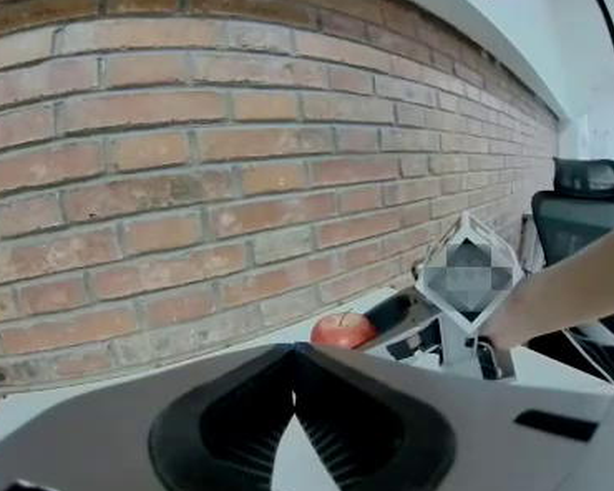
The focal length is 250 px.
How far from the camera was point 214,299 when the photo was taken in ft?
1.25

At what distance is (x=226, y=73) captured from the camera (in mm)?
313

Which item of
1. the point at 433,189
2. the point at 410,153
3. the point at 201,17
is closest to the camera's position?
the point at 201,17

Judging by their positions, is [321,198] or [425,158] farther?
[425,158]

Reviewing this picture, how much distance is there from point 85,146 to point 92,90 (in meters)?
0.08

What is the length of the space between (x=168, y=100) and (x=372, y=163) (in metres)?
0.39

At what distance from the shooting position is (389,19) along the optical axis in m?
0.43

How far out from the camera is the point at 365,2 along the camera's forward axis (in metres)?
0.40

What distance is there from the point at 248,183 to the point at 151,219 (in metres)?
0.15

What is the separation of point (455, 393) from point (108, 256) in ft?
1.27

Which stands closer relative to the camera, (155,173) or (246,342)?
(155,173)

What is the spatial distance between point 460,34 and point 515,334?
908 mm

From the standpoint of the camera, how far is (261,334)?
438 mm

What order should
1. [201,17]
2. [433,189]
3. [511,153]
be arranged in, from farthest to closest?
1. [511,153]
2. [433,189]
3. [201,17]

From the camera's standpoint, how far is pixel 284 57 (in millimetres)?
350

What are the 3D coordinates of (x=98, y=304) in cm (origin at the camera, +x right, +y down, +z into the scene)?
(-29.5, 8.9, 29.0)

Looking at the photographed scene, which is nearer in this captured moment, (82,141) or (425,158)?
(82,141)

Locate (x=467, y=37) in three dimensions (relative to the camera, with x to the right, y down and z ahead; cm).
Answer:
(55.2, -69.0, 60.7)

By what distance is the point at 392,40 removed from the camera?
0.45 meters

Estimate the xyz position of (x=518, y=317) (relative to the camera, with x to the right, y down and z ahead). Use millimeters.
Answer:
(192, 68, 189)

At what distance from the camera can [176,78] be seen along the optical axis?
28.1 cm

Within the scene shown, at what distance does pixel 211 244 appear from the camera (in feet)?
1.19

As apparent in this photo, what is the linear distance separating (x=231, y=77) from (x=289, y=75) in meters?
0.10
